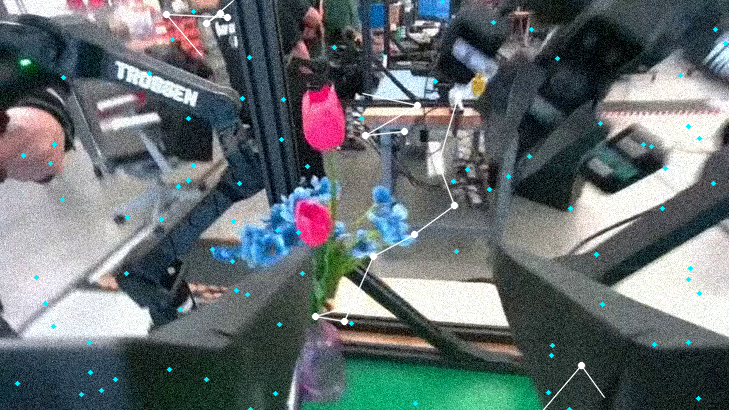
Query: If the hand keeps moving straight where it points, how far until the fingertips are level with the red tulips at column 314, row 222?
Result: About 20.0 cm.
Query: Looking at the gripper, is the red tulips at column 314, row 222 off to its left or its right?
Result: Left.
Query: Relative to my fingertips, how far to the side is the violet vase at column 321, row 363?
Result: 6.5 cm left.
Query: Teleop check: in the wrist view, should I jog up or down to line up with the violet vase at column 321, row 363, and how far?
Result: 30.8 cm down.
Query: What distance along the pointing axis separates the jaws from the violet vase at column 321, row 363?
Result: About 27.7 cm.
